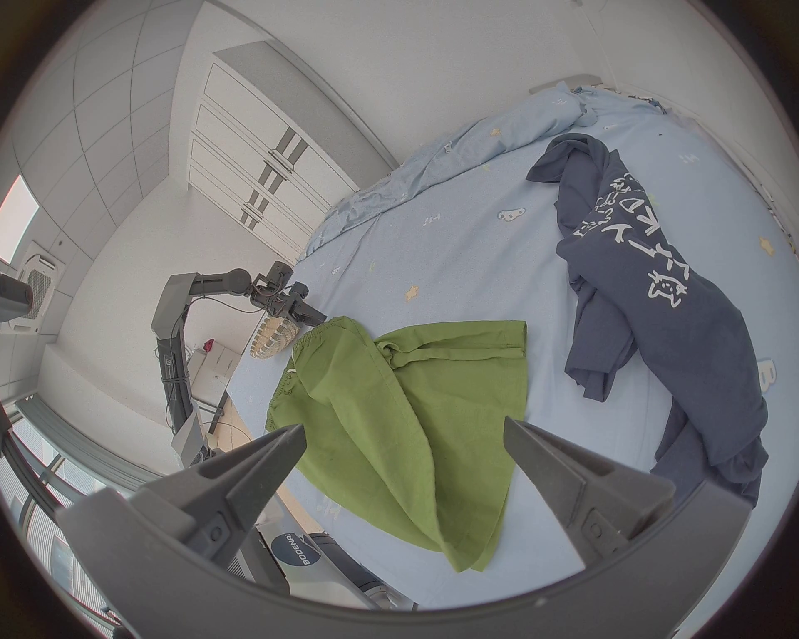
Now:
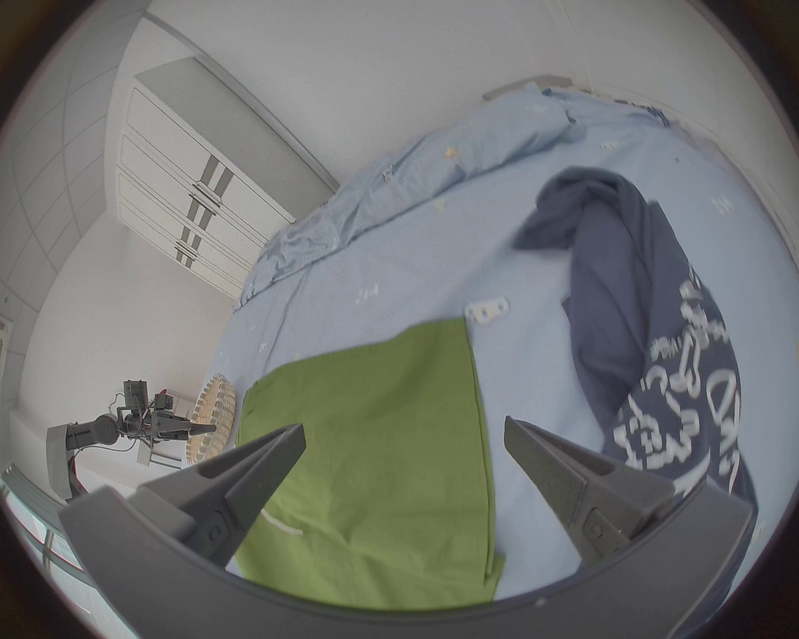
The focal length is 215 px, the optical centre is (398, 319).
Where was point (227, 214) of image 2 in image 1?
[297, 180]
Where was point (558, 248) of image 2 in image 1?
[554, 181]
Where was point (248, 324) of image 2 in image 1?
[317, 264]
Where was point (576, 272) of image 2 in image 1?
[562, 187]
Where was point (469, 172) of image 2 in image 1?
[508, 146]
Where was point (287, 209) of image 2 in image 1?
[353, 180]
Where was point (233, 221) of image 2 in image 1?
[301, 187]
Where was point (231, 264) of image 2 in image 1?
[294, 228]
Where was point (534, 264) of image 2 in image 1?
[541, 190]
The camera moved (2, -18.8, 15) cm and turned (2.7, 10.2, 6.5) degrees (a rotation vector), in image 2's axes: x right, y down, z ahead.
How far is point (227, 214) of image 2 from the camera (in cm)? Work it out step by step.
In image 1: (297, 180)
Lens distortion: too large to triangulate
Depth ≈ 108.9 cm
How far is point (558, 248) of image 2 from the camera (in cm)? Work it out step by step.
In image 1: (554, 181)
Lens distortion: too large to triangulate
Depth ≈ 20.7 cm
